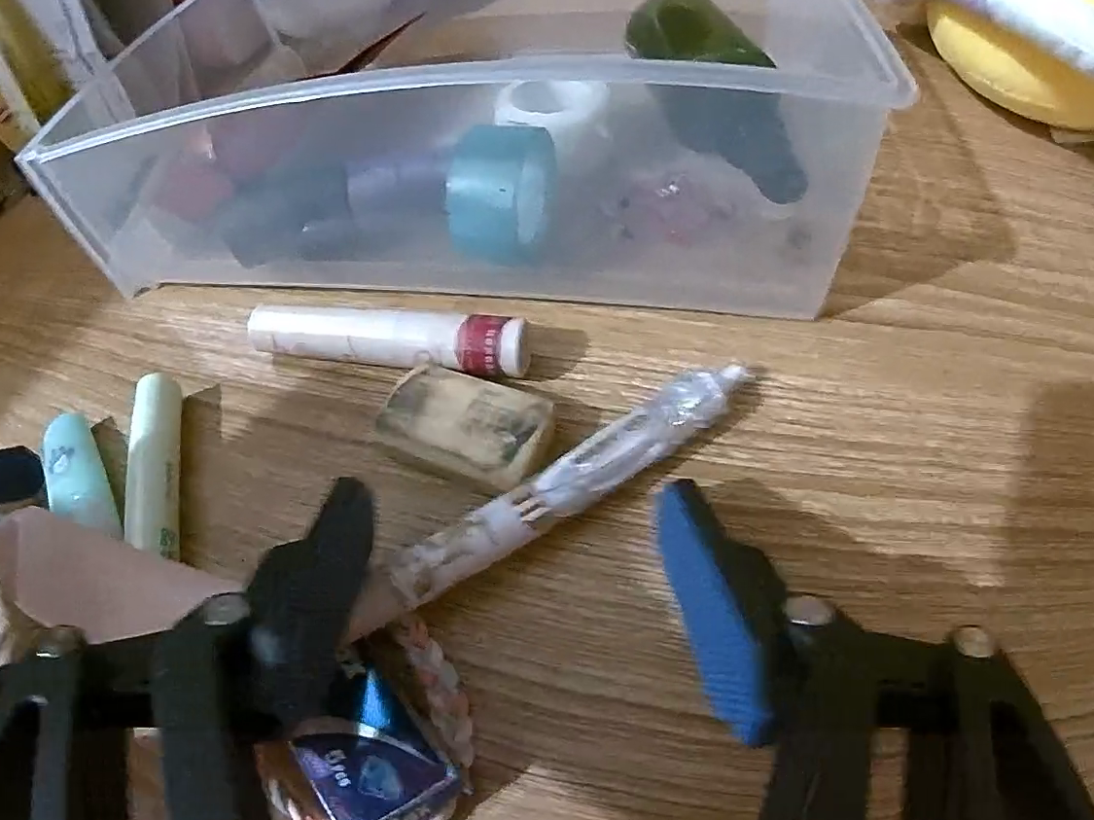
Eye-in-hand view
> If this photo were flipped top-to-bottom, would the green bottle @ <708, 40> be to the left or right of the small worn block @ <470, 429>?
right
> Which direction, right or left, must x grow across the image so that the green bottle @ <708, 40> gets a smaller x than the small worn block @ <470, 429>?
left
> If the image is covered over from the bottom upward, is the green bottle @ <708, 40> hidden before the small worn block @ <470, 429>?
no
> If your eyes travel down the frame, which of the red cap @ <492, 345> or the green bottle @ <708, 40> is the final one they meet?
the red cap
